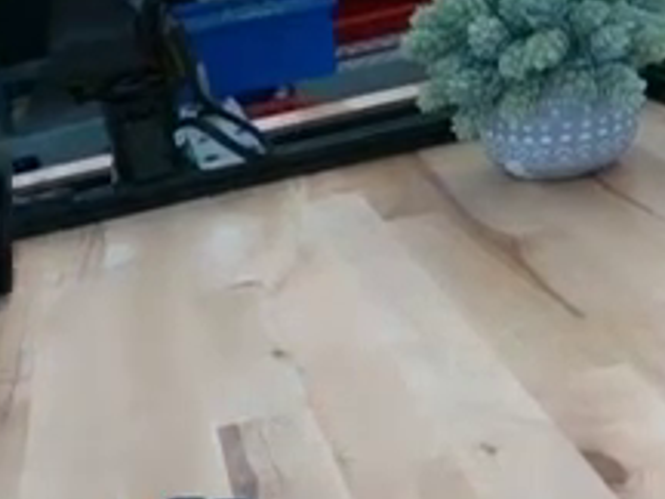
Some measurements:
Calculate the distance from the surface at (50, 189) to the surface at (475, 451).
45.2cm
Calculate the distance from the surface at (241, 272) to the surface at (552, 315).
18.2cm
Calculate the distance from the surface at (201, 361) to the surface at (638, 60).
29.6cm
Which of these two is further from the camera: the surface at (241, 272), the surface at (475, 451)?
the surface at (241, 272)
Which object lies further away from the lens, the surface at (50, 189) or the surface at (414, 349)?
the surface at (50, 189)
